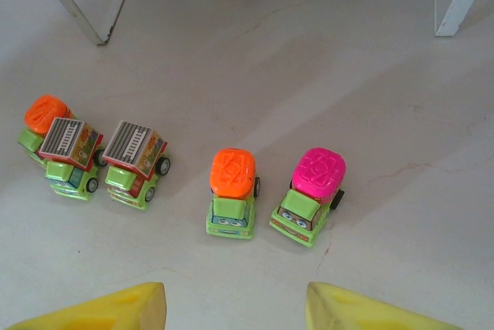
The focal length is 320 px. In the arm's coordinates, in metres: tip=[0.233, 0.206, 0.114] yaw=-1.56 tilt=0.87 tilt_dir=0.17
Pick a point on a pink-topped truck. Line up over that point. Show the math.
Pink-topped truck: pixel (310, 195)
Where the gripper would land: (268, 305)
Offset right in the image ≈ 0.028 m
Offset up in the image ≈ 0.056 m
Image right, in the arm's axes = (cos(yaw), sin(yaw)) = (cos(-1.56), sin(-1.56)) = (0.011, -1.000)
Image up, in the arm's axes = (-sin(yaw), cos(yaw)) = (1.000, 0.011)
Move = offset right * image right + offset up * image up = 0.028 * (0.011, -1.000) + 0.056 * (1.000, 0.011) = (0.056, -0.027) m
Target = tip + move = (0.233, 0.206) + (0.056, -0.027) = (0.289, 0.179) m
Distance to move = sqrt(0.056^2 + (-0.027)^2) = 0.062 m
Already lined up (within 0.02 m)? 0.062 >= 0.02, so no
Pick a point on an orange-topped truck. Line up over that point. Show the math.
Orange-topped truck: pixel (233, 191)
Where the gripper would land: (268, 305)
Offset right in the image ≈ -0.014 m
Offset up in the image ≈ 0.060 m
Image right, in the arm's axes = (cos(yaw), sin(yaw)) = (cos(-1.56), sin(-1.56)) = (0.011, -1.000)
Image up, in the arm's axes = (-sin(yaw), cos(yaw)) = (1.000, 0.011)
Move = offset right * image right + offset up * image up = -0.014 * (0.011, -1.000) + 0.060 * (1.000, 0.011) = (0.060, 0.015) m
Target = tip + move = (0.233, 0.206) + (0.060, 0.015) = (0.293, 0.221) m
Distance to move = sqrt(0.060^2 + 0.015^2) = 0.062 m
Already lined up (within 0.02 m)? 0.062 >= 0.02, so no
